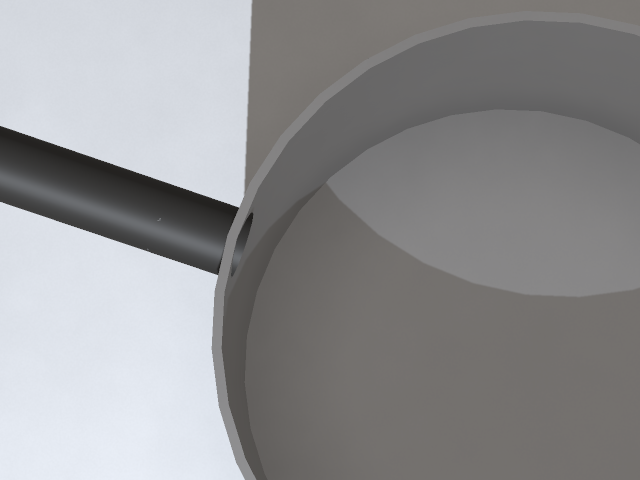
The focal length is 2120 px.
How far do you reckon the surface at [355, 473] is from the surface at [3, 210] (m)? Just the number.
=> 0.157
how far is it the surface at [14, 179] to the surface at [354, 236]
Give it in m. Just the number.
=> 0.160
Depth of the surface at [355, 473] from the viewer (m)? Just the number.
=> 0.739
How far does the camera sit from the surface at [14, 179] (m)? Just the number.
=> 0.632
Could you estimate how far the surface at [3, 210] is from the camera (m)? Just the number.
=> 0.758
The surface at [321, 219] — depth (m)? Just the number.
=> 0.753
